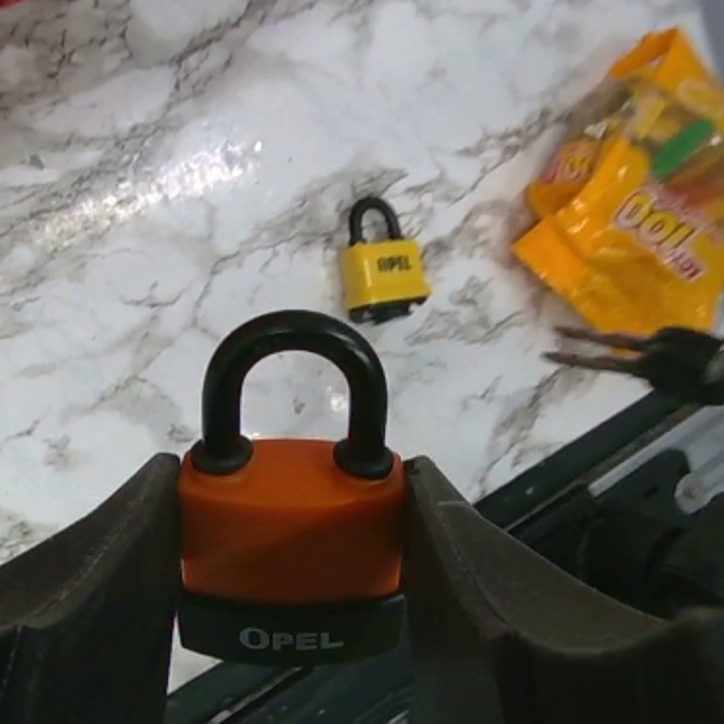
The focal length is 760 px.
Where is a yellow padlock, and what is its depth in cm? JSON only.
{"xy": [382, 271], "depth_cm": 41.7}
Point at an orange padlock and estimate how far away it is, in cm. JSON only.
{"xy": [291, 543], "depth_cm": 12.9}
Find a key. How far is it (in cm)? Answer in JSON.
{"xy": [674, 359], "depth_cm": 19.8}
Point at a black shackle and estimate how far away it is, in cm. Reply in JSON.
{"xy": [277, 331], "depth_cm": 12.5}
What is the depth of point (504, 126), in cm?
48.5
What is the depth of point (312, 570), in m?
0.131
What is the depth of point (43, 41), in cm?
36.3
